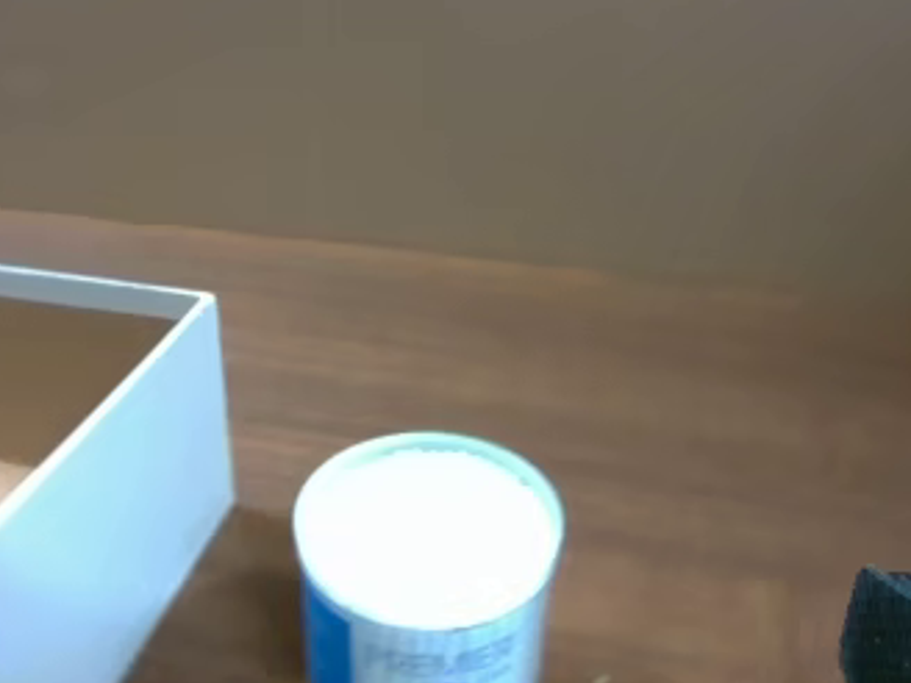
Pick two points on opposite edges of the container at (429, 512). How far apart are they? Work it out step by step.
Physical size ≈ 6.7 cm
Edge pixels: (306, 606), (545, 606)
Apparent size = 545 - 306 = 239 px
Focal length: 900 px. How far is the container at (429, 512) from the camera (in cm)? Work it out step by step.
Distance = focal length × physical size / apparent size = 900 × 6.7 / 239 = 25.2 cm
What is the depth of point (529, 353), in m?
0.518
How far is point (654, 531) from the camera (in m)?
0.382
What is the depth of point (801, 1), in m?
0.527
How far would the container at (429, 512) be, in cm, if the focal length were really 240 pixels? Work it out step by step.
Distance = focal length × physical size / apparent size = 240 × 6.7 / 239 = 6.7 cm
